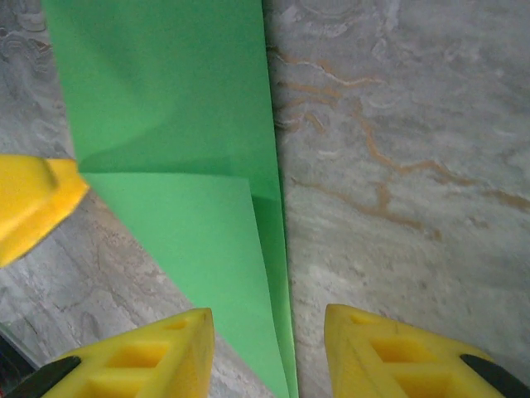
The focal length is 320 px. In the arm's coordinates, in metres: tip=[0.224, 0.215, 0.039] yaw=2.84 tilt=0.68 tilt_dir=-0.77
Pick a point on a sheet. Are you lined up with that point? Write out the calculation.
Sheet: at (165, 124)
Going straight down, the gripper lands at: (312, 289)
Gap right in the image: about -0.063 m
Gap up in the image: about 0.060 m
Image right, in the arm's axes = (cos(yaw), sin(yaw)) = (cos(2.84), sin(2.84)) = (-0.955, 0.297)
Image up, in the arm's axes = (-sin(yaw), cos(yaw)) = (-0.297, -0.955)
Move = gap right * image right + gap up * image up = -0.063 * (-0.955, 0.297) + 0.060 * (-0.297, -0.955) = (0.042, -0.076) m
Goal = tip + move = (0.224, 0.215) + (0.042, -0.076) = (0.266, 0.139) m
Length of the move = sqrt(0.042^2 + (-0.076)^2) = 0.087 m
Lined up (within 0.02 m)? 0.087 >= 0.02, so no
